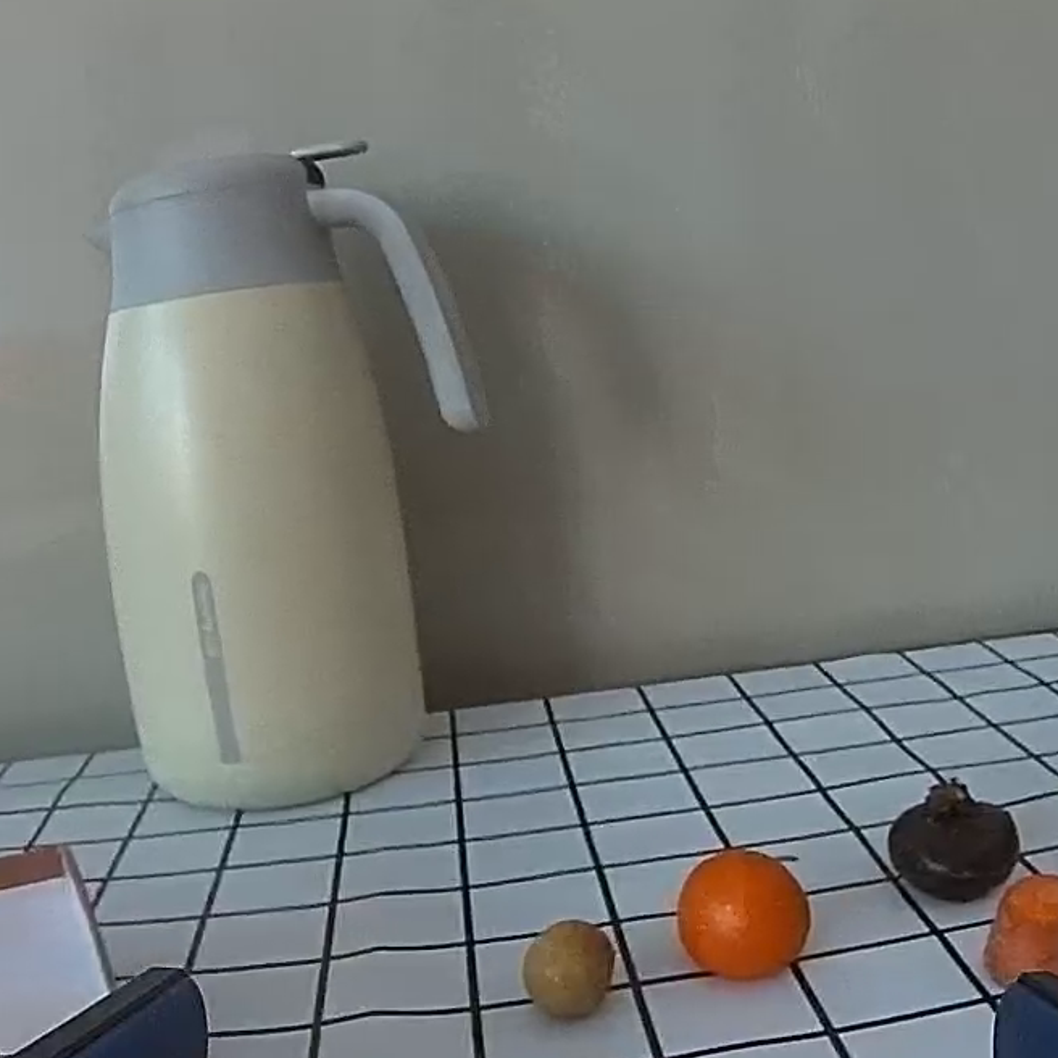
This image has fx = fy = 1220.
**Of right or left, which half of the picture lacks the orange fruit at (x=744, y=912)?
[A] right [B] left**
[B] left

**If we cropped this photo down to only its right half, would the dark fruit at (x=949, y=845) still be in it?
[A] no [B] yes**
[B] yes

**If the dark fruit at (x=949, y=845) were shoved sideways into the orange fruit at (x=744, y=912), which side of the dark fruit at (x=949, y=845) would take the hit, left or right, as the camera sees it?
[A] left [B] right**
[A] left

